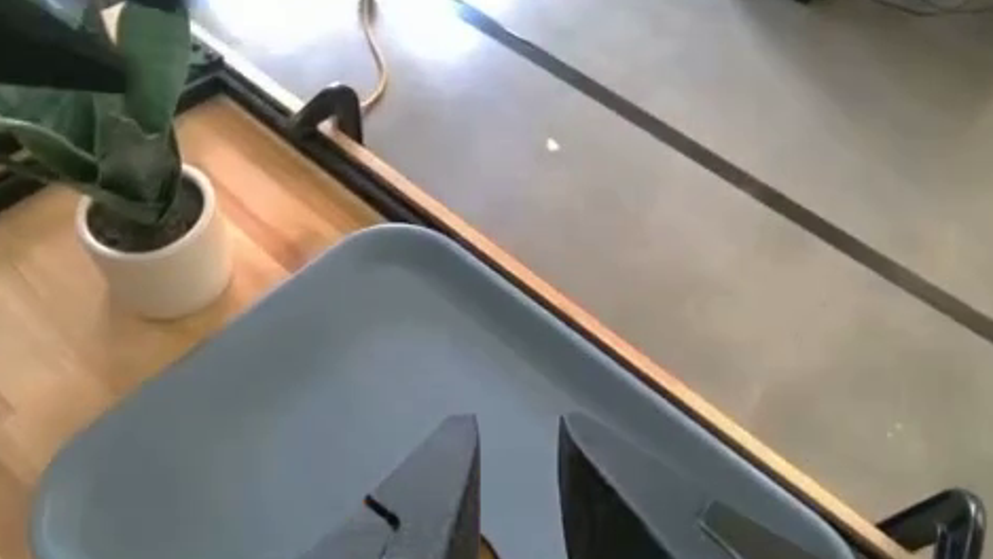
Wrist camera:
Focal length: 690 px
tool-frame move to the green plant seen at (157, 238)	Left by 22 cm, then down by 6 cm, then forward by 37 cm.
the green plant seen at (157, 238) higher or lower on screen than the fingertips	Higher.
